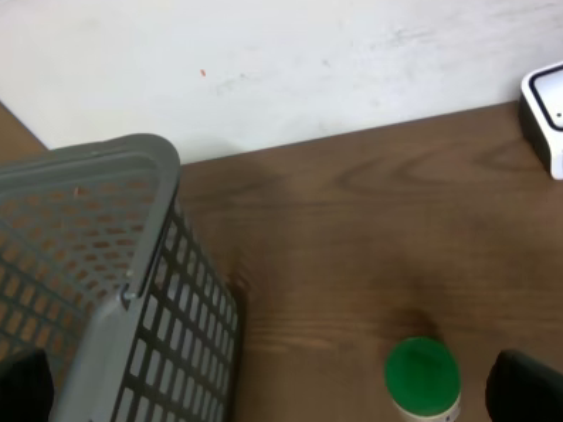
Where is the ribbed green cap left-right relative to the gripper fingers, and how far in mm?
Should be 140 mm right.
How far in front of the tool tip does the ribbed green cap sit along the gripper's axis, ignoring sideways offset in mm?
Around 240 mm to go.
